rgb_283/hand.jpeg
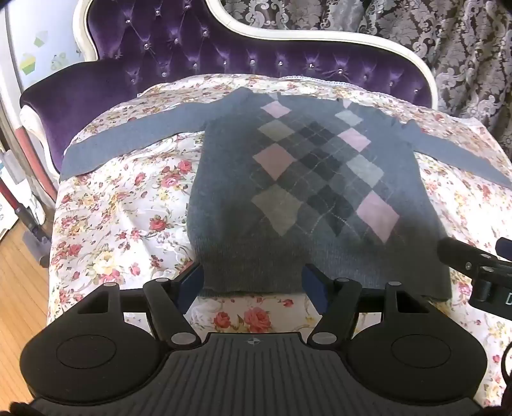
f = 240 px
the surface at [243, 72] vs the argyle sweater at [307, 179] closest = argyle sweater at [307, 179]
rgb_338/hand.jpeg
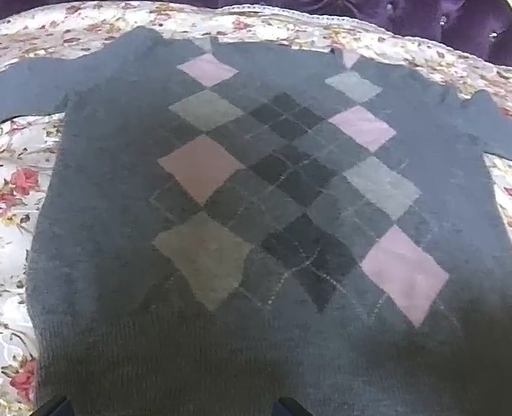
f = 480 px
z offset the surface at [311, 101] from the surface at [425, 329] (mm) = 202
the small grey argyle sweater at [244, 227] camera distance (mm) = 291
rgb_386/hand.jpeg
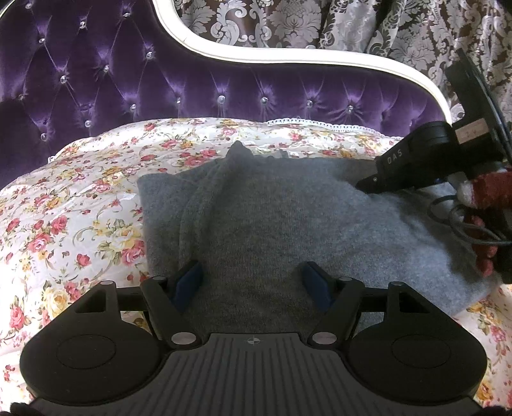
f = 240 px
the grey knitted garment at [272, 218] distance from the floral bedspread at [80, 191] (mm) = 210
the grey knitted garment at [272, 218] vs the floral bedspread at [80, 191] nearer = grey knitted garment
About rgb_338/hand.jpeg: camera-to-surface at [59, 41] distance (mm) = 548
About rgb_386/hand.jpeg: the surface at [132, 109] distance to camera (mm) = 400
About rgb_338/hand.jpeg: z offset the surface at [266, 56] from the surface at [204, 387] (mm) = 311
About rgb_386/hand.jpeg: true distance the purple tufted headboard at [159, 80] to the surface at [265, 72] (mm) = 213
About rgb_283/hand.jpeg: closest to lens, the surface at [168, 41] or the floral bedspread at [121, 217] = floral bedspread at [121, 217]
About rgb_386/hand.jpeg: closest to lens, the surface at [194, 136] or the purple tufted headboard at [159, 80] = surface at [194, 136]
